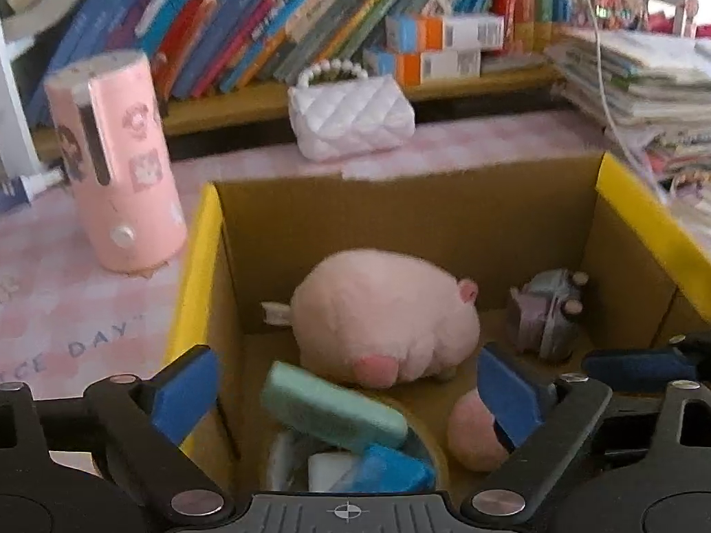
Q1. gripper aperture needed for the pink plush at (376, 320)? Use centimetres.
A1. Approximately 7.1 centimetres.

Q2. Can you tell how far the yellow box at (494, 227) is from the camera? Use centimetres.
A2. Approximately 30.2 centimetres.

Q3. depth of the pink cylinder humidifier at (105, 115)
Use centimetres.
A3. Approximately 32.1 centimetres.

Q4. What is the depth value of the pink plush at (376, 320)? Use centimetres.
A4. Approximately 24.3 centimetres.

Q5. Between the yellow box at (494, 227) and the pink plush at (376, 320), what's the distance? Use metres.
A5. Approximately 0.105 metres.

